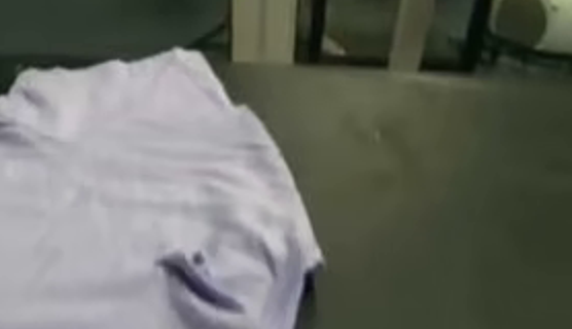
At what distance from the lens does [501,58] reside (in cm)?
267.1

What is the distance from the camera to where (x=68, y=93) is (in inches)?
19.37

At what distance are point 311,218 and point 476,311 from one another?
9.8cm

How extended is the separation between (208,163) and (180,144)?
1.14 inches

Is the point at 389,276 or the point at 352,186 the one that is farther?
the point at 352,186

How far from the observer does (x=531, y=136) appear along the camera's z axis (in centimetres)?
47.9

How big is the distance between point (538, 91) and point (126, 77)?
30.0 cm

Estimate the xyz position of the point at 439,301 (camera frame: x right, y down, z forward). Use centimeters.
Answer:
(7.1, 6.6, 33.6)

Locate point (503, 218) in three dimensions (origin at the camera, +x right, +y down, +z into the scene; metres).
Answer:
(0.116, 0.031, 0.399)

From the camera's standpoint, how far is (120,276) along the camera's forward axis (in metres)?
0.325

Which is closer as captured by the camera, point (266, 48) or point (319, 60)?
point (266, 48)

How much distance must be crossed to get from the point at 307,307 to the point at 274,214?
7.1 centimetres

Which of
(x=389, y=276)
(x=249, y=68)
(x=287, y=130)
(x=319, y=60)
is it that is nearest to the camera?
(x=389, y=276)

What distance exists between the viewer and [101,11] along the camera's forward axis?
9.853ft

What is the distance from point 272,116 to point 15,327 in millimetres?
250

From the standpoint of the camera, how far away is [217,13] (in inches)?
119.05

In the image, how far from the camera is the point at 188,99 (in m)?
0.493

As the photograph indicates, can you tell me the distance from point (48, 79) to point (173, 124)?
4.69 inches

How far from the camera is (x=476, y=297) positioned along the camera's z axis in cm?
34.1

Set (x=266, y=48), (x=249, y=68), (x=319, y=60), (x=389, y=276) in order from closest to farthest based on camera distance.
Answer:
(x=389, y=276) → (x=249, y=68) → (x=266, y=48) → (x=319, y=60)

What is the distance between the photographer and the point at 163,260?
33.1 cm

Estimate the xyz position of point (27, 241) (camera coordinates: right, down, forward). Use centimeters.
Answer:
(-13.8, 4.0, 34.5)

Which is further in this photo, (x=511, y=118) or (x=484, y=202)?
(x=511, y=118)
